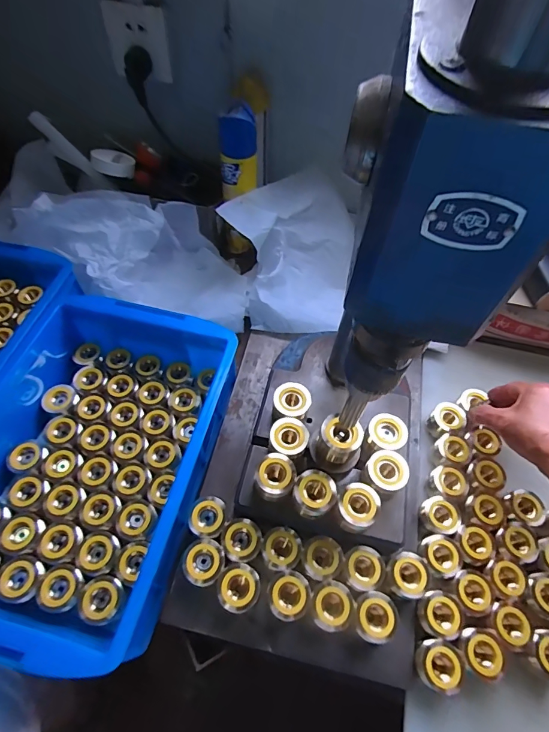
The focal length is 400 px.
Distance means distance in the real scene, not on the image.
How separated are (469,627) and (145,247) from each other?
62.9 cm

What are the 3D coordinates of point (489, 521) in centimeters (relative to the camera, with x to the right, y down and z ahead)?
(23.9, 17.3, 44.2)

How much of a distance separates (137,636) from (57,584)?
0.303ft

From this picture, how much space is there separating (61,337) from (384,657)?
0.51 m

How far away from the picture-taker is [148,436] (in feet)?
1.54

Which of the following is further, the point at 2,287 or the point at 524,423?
the point at 2,287

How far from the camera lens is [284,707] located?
0.71 m

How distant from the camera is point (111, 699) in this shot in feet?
2.00

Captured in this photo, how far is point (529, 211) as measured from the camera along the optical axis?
0.419 feet

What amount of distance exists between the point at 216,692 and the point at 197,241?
75.4cm

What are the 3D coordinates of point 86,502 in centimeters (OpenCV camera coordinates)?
(-20.3, 14.7, 42.7)

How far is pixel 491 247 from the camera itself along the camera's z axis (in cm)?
14.1

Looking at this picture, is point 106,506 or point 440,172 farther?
point 106,506

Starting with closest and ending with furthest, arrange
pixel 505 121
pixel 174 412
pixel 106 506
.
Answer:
pixel 505 121 → pixel 106 506 → pixel 174 412

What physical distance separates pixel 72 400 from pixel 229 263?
0.34 meters

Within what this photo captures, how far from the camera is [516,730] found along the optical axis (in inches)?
14.58

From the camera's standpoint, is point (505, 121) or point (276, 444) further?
point (276, 444)

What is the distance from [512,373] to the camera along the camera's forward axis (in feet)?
1.91

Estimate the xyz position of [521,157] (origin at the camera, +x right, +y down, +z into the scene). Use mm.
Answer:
(73, -62, 118)

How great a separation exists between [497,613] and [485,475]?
14.3 centimetres

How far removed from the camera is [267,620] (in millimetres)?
390

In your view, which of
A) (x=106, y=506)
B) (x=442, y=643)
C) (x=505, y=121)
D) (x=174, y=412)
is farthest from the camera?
(x=174, y=412)

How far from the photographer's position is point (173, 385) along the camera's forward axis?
20.50 inches
